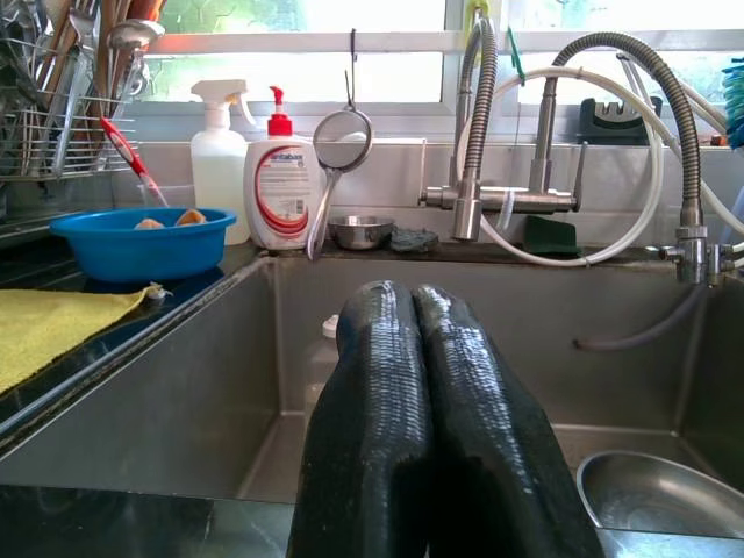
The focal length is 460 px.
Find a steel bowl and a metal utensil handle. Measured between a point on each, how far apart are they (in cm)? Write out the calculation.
Steel bowl: at (355, 233), depth ≈ 56.5 cm
Metal utensil handle: at (316, 237), depth ≈ 57.0 cm
Difference in the image plane ≈ 4.8 cm
Depth difference = 57.0 - 56.5 = 0.5 cm
Straight-line distance = √(difference in the image plane² + depth difference²) = √(4.8² + 0.5²) = 4.8 cm
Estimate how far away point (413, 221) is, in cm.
61.1
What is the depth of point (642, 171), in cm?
57.3
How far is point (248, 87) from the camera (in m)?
0.566
